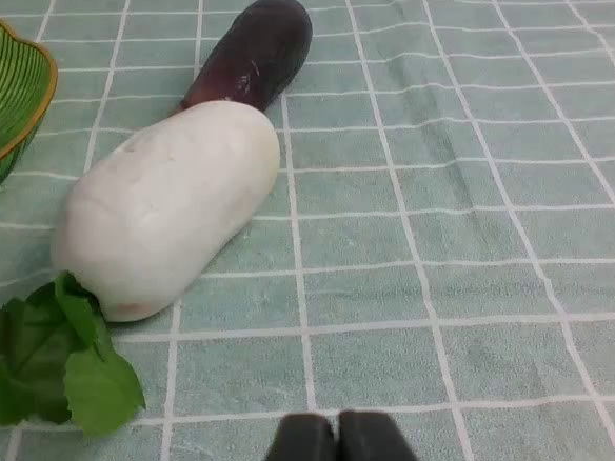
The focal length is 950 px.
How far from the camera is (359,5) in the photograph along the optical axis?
2.036ft

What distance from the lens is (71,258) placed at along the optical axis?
32.7cm

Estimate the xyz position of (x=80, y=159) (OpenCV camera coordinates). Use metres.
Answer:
(-0.108, -0.034, 0.456)

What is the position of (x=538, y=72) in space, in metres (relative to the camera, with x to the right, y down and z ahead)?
(0.129, -0.089, 0.536)

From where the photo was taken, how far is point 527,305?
0.364 meters

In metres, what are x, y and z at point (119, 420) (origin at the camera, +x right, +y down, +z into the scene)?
(-0.058, 0.059, 0.295)

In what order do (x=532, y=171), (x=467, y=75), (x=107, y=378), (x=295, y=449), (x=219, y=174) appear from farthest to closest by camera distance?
(x=467, y=75) → (x=532, y=171) → (x=219, y=174) → (x=107, y=378) → (x=295, y=449)

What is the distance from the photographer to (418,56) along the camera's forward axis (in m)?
0.552

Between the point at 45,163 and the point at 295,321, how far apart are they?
16.7 cm

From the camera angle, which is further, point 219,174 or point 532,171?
point 532,171

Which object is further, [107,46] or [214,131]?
[107,46]

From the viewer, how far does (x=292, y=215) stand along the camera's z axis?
41.6 cm

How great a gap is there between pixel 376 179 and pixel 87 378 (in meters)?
0.192

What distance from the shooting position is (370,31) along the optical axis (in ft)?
1.925

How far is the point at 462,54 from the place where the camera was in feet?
1.823

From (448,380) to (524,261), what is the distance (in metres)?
0.080

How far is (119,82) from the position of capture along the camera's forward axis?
0.527 m

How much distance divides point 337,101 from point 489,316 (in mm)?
187

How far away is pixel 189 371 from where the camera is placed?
334 millimetres

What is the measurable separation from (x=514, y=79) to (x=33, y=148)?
259 millimetres

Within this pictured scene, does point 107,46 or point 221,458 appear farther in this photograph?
point 107,46

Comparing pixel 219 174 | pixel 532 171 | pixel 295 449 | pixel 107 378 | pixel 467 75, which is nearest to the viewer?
pixel 295 449

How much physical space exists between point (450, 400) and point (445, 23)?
333 millimetres
